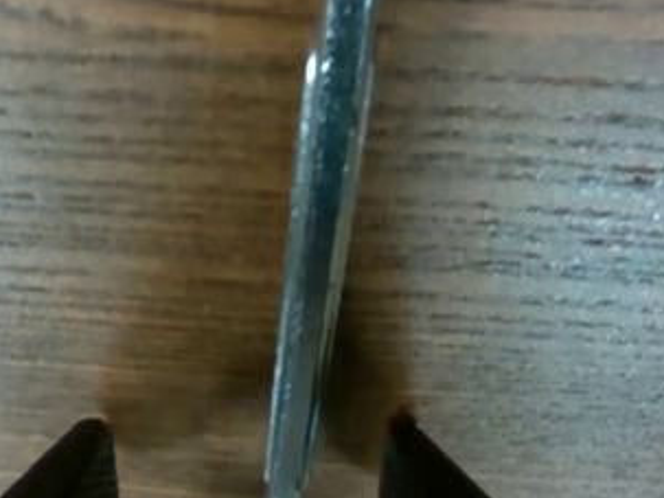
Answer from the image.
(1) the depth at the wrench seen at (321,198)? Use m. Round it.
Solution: Approximately 0.07 m.
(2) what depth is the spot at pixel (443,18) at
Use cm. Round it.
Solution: It's roughly 6 cm from the lens.
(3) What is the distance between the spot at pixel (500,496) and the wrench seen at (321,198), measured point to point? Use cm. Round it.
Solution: They're about 6 cm apart.
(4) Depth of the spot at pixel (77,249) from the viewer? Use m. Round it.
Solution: Estimated at 0.08 m.
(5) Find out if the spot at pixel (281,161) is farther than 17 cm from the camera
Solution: no
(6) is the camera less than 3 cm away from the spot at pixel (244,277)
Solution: no
